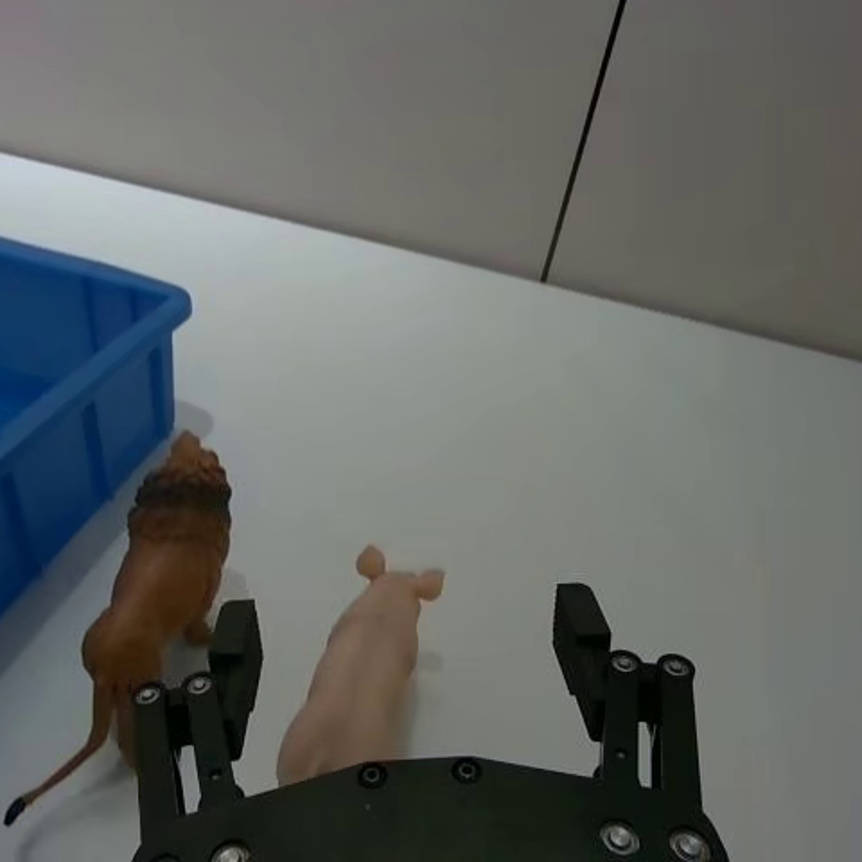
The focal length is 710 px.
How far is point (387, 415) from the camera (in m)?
0.382
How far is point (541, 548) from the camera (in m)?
0.318
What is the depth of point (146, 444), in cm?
32.5
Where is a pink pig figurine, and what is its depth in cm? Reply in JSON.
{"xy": [347, 726], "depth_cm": 20.1}
